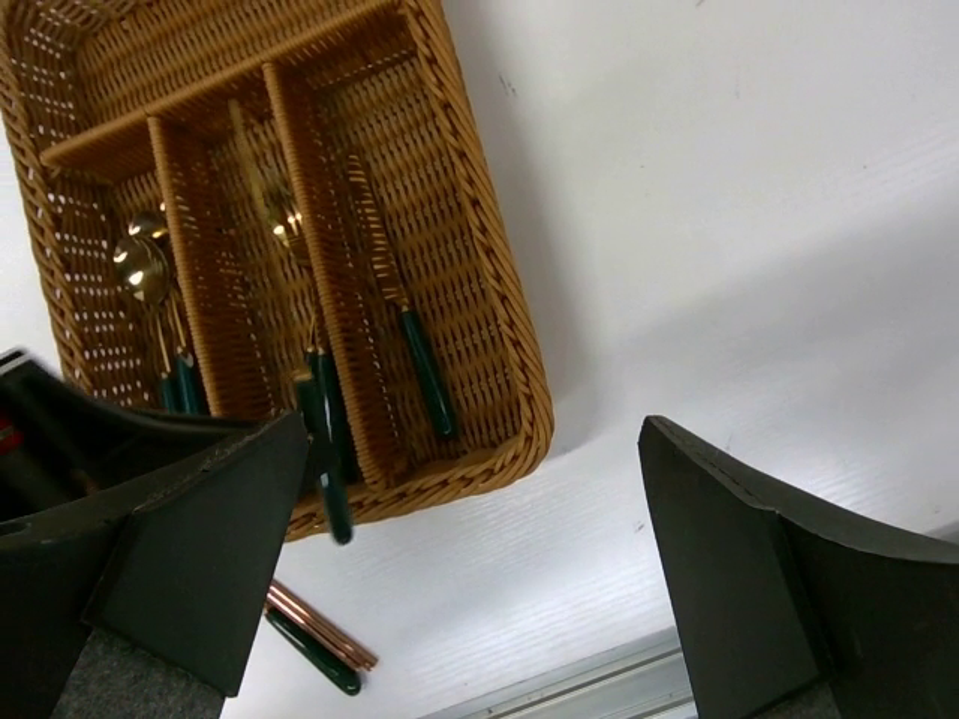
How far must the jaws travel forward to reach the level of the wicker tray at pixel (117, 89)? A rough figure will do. approximately 13 in
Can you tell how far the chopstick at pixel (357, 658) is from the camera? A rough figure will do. approximately 15 in
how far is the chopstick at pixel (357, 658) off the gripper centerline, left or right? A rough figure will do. left: 3 in
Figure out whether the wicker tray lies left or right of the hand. left
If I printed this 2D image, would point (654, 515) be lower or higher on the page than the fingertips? lower
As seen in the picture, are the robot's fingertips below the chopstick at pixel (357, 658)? no
